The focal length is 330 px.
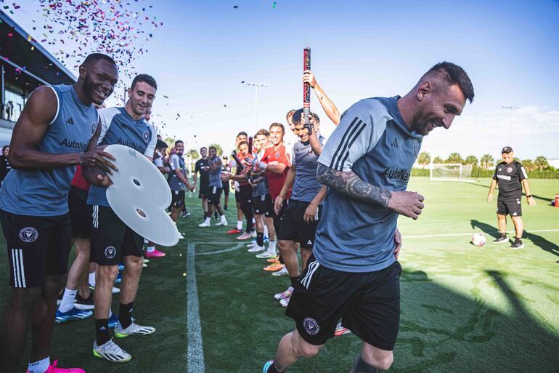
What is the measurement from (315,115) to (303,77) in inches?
54.8

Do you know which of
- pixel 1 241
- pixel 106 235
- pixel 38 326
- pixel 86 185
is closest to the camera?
pixel 38 326

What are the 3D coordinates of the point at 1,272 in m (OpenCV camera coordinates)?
(-4.30, 1.32, 5.15)

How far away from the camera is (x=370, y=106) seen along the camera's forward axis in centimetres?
195

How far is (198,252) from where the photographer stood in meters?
7.00

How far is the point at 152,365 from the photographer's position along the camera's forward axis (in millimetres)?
2820

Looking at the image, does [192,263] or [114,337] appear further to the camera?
[192,263]

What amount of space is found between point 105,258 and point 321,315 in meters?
1.99

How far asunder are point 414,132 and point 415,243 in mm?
7012

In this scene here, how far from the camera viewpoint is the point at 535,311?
418 centimetres

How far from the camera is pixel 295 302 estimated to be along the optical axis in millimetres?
2137

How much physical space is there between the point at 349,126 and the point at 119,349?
107 inches

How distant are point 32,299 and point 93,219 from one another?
0.84m

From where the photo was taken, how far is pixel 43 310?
2.48 meters

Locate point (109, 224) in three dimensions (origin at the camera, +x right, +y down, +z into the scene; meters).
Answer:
(-1.51, 0.33, 2.95)

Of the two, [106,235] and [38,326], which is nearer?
[38,326]

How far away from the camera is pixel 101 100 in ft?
8.36

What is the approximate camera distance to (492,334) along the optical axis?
3.56 m

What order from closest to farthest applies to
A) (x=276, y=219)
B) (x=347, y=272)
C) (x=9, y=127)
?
1. (x=347, y=272)
2. (x=276, y=219)
3. (x=9, y=127)

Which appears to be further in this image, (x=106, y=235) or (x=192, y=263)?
(x=192, y=263)

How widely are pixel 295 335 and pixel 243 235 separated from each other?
6.70 metres

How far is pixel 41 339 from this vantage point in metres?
2.49

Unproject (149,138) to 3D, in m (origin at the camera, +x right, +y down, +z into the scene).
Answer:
(-1.35, -0.50, 3.46)
